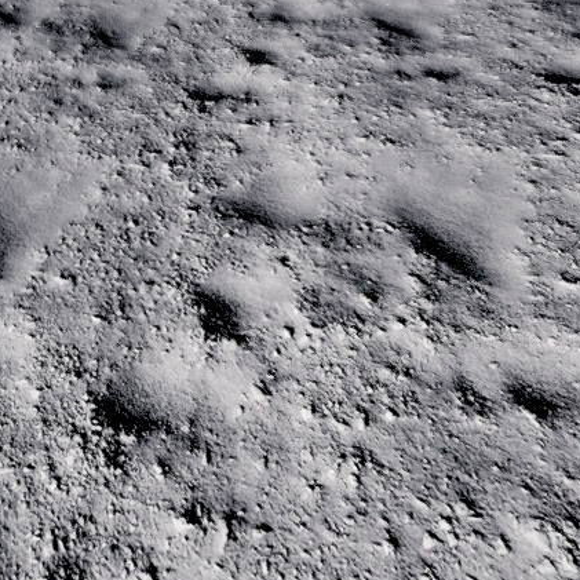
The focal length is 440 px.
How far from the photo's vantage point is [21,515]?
2648mm

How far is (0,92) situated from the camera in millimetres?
5609

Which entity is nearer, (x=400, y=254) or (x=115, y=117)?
(x=400, y=254)

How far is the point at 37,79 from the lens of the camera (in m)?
5.82

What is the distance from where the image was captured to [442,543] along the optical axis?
2463 mm

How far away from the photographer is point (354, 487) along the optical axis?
268 cm

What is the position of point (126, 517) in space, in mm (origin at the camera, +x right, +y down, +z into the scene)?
(-1036, 1435, 2626)

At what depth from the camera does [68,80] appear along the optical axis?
19.0 ft

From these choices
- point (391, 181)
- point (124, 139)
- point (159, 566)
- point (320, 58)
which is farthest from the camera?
point (320, 58)

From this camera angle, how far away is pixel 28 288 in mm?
3720

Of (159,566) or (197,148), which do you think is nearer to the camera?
(159,566)

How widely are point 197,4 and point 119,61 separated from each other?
194 cm

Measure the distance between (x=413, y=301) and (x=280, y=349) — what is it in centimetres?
110

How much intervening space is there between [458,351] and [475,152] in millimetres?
2337

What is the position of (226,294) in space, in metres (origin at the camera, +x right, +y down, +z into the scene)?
(-0.54, 0.04, 3.67)

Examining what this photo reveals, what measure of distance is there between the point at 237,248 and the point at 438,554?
272 centimetres

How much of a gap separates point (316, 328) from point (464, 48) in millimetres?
4599

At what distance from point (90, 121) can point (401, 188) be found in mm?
3725

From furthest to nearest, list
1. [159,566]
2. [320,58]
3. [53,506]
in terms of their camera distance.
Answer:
[320,58], [53,506], [159,566]

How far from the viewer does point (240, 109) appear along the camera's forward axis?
210 inches

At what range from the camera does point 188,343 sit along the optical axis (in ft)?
11.1

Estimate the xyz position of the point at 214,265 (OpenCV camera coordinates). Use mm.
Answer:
(-682, -210, 3873)

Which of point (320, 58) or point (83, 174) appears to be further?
point (320, 58)
